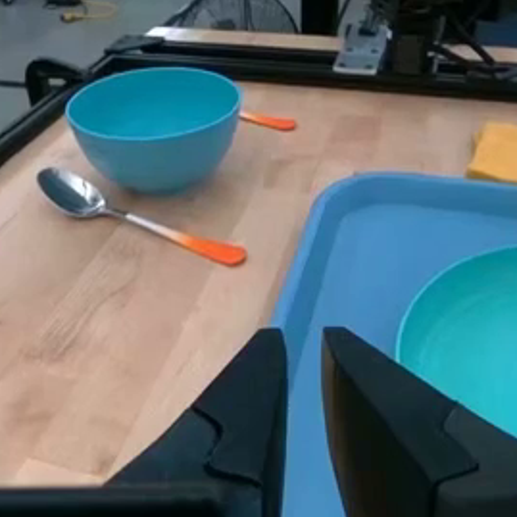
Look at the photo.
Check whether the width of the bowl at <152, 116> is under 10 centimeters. No.
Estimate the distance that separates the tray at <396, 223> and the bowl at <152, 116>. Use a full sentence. The bowl at <152, 116> lies at a distance from the tray at <396, 223> of about 25.8 centimeters.
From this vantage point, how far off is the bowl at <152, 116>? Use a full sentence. From where the picture was taken, the bowl at <152, 116> is about 60.5 centimeters away.
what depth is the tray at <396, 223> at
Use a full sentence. From the viewpoint of this photo, the tray at <396, 223> is 49.9 centimeters away.
